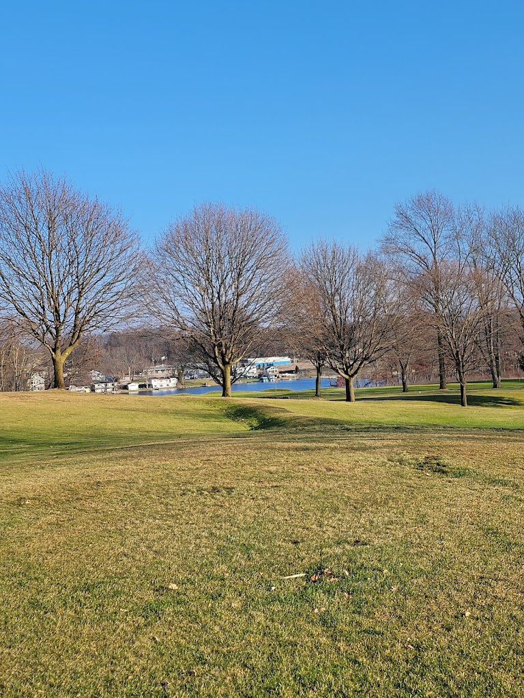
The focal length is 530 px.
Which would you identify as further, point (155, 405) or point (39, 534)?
point (155, 405)

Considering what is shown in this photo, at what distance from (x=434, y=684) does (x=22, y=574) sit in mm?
3655

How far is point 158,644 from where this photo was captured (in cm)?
365

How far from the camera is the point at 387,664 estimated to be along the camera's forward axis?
3.36m

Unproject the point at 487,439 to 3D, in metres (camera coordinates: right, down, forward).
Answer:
(5.31, 2.14, 12.48)

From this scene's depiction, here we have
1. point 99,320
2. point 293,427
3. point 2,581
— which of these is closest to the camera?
point 2,581

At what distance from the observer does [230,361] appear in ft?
116

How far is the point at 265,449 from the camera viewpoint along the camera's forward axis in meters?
11.2

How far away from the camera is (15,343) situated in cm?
4456

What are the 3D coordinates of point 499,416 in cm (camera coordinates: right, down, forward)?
(1126, 321, 2509)

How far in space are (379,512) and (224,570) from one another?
2.46 metres

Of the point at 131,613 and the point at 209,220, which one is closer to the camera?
the point at 131,613

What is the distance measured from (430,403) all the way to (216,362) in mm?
14772

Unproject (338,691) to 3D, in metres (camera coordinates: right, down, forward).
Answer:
(0.45, 2.01, 3.11)

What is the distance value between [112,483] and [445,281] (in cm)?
3077

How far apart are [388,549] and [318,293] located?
101 feet

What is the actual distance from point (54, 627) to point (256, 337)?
3100 centimetres

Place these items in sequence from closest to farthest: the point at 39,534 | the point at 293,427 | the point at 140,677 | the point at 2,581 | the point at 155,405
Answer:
the point at 140,677
the point at 2,581
the point at 39,534
the point at 293,427
the point at 155,405

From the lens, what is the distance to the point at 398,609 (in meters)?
4.07

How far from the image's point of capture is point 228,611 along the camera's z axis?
161 inches

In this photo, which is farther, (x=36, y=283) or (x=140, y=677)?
(x=36, y=283)

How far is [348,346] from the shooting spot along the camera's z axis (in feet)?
115

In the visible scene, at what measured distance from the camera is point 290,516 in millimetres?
6457
